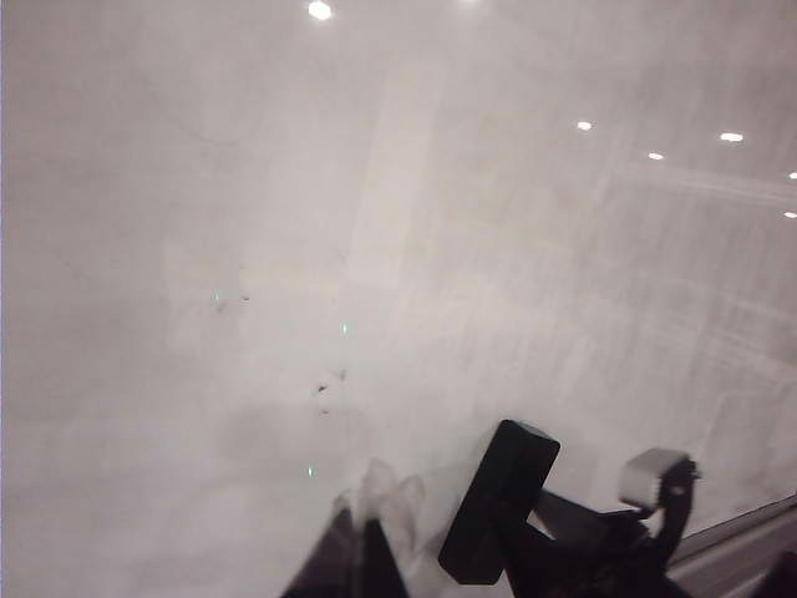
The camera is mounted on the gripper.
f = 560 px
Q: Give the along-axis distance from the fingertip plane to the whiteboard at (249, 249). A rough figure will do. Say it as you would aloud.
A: one hundred eighty-six millimetres
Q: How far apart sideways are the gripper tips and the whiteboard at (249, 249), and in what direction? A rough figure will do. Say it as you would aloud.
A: seventy millimetres to the left
